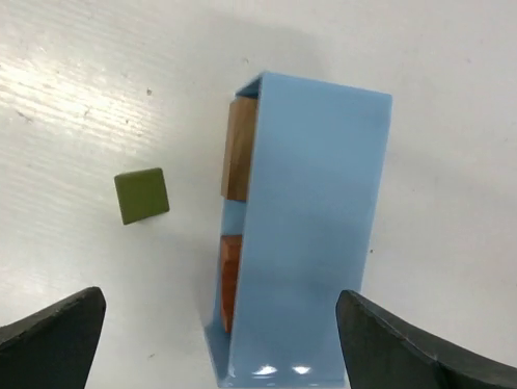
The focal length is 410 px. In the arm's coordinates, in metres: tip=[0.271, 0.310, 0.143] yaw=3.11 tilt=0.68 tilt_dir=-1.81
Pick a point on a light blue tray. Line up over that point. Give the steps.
Light blue tray: pixel (308, 229)
Going straight down, the gripper lands at: (196, 235)
Offset right in the image ≈ 0.053 m
Offset up in the image ≈ 0.016 m
Image right, in the arm's axes = (cos(yaw), sin(yaw)) = (cos(3.11), sin(3.11)) = (-1.000, 0.032)
Image up, in the arm's axes = (-sin(yaw), cos(yaw)) = (-0.032, -1.000)
Move = offset right × image right + offset up × image up = 0.053 × (-1.000, 0.032) + 0.016 × (-0.032, -1.000) = (-0.054, -0.014) m
Goal = tip + move = (0.271, 0.310) + (-0.054, -0.014) = (0.217, 0.296) m
Distance to move = √((-0.054)² + (-0.014)²) = 0.056 m
Lined up already (within 0.02 m)? 0.056 ≥ 0.02, so no
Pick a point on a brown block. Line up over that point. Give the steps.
Brown block: pixel (239, 149)
Going straight down, the gripper lands at: (196, 235)
Offset right in the image ≈ 0.026 m
Offset up in the image ≈ 0.057 m
Image right, in the arm's axes = (cos(yaw), sin(yaw)) = (cos(3.11), sin(3.11)) = (-1.000, 0.032)
Image up, in the arm's axes = (-sin(yaw), cos(yaw)) = (-0.032, -1.000)
Move = offset right × image right + offset up × image up = 0.026 × (-1.000, 0.032) + 0.057 × (-0.032, -1.000) = (-0.028, -0.056) m
Goal = tip + move = (0.271, 0.310) + (-0.028, -0.056) = (0.243, 0.254) m
Distance to move = √((-0.028)² + (-0.056)²) = 0.063 m
Lined up already (within 0.02 m)? 0.063 ≥ 0.02, so no
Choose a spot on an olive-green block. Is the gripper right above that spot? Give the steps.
Olive-green block: pixel (142, 196)
Going straight down, the gripper lands at: (196, 235)
Offset right in the image ≈ -0.034 m
Offset up in the image ≈ 0.028 m
Image right, in the arm's axes = (cos(yaw), sin(yaw)) = (cos(3.11), sin(3.11)) = (-1.000, 0.032)
Image up, in the arm's axes = (-sin(yaw), cos(yaw)) = (-0.032, -1.000)
Move = offset right × image right + offset up × image up = -0.034 × (-1.000, 0.032) + 0.028 × (-0.032, -1.000) = (0.033, -0.029) m
Goal = tip + move = (0.271, 0.310) + (0.033, -0.029) = (0.304, 0.281) m
Distance to move = √(0.033² + (-0.029)²) = 0.044 m
Lined up (within 0.02 m)? 0.044 ≥ 0.02, so no
